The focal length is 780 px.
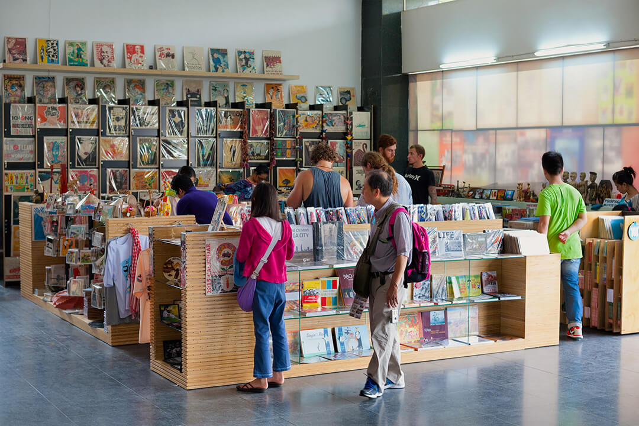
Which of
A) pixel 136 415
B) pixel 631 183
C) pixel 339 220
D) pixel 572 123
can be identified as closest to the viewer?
pixel 136 415

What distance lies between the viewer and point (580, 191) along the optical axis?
9711mm

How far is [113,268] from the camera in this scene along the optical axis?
680cm

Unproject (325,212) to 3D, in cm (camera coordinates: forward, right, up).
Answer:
(626, 4, 1)

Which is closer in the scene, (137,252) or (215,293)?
(215,293)

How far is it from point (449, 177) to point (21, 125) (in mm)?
6200

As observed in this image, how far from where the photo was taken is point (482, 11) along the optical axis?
1122cm

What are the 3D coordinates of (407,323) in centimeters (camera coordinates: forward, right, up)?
(657, 74, -93)

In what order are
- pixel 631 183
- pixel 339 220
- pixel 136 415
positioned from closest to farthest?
pixel 136 415 < pixel 339 220 < pixel 631 183

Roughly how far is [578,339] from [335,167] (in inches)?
236

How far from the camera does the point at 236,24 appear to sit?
478 inches

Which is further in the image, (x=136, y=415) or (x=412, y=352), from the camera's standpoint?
(x=412, y=352)

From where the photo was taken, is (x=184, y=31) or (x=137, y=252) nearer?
(x=137, y=252)

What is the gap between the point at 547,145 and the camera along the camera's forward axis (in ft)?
33.9

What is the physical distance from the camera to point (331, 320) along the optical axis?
632 centimetres

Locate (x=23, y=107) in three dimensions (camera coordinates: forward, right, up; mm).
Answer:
(10227, -3868, 1380)

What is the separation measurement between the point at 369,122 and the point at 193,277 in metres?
7.71

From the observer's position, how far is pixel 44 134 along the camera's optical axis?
1035 cm

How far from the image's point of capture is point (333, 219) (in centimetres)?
627

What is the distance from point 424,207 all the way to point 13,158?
600cm

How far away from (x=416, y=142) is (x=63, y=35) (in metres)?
5.65

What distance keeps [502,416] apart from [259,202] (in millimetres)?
2118

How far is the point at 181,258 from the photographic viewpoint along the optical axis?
18.1ft
